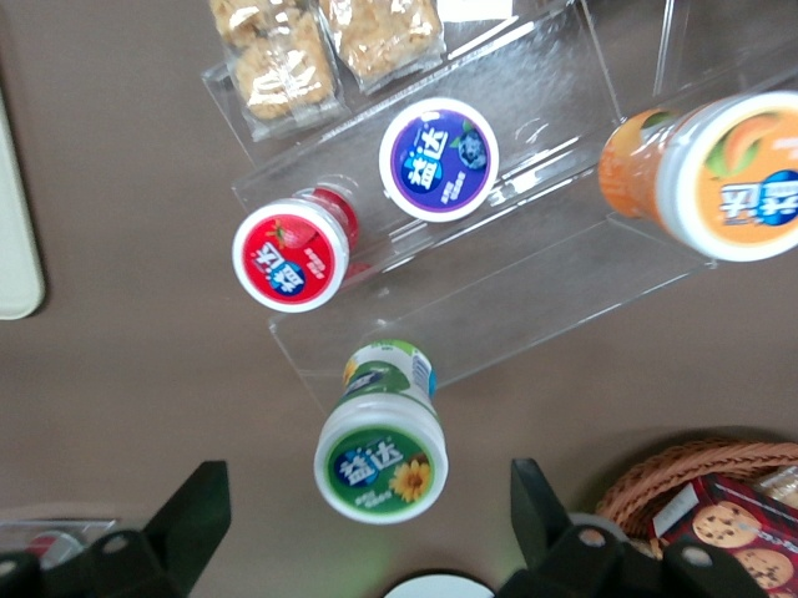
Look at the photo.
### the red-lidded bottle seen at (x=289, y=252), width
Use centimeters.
about 5.4 cm

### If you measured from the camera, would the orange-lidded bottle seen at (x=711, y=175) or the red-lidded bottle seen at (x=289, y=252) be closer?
the orange-lidded bottle

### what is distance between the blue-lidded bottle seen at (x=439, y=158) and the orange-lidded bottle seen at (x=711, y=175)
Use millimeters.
about 106 mm

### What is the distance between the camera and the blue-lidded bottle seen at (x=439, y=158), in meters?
about 0.216 m

